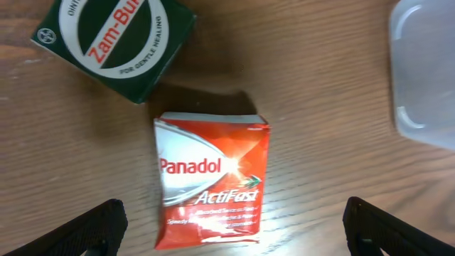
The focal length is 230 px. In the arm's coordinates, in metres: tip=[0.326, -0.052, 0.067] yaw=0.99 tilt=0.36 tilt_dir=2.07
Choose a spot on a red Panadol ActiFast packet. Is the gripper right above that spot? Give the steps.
Red Panadol ActiFast packet: pixel (212, 177)
Spot straight below the gripper: (215, 174)
Gap right in the picture ≈ -0.003 m
Gap up in the picture ≈ -0.002 m
Picture right, in the arm's axes = (cos(yaw), sin(yaw)) = (cos(0.99), sin(0.99)) = (0.549, 0.836)
Picture up, in the arm's axes = (-sin(yaw), cos(yaw)) = (-0.836, 0.549)
Move = gap right × picture right + gap up × picture up = -0.003 × (0.549, 0.836) + (-0.002) × (-0.836, 0.549) = (0.000, -0.004) m
Target = tip + move = (0.326, -0.052) + (0.000, -0.004) = (0.326, -0.056) m
Distance to move = √(0.000² + (-0.004)²) = 0.004 m
Lined up (within 0.02 m)? 0.004 < 0.02, so yes
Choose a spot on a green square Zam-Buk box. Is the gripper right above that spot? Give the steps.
Green square Zam-Buk box: pixel (116, 39)
Spot straight below the gripper: (215, 174)
Gap right in the picture ≈ -0.054 m
Gap up in the picture ≈ 0.078 m
Picture right, in the arm's axes = (cos(yaw), sin(yaw)) = (cos(0.99), sin(0.99)) = (0.549, 0.836)
Picture up, in the arm's axes = (-sin(yaw), cos(yaw)) = (-0.836, 0.549)
Move = gap right × picture right + gap up × picture up = -0.054 × (0.549, 0.836) + 0.078 × (-0.836, 0.549) = (-0.095, -0.002) m
Target = tip + move = (0.326, -0.052) + (-0.095, -0.002) = (0.231, -0.054) m
Distance to move = √((-0.095)² + (-0.002)²) = 0.095 m
Lined up (within 0.02 m)? 0.095 ≥ 0.02, so no
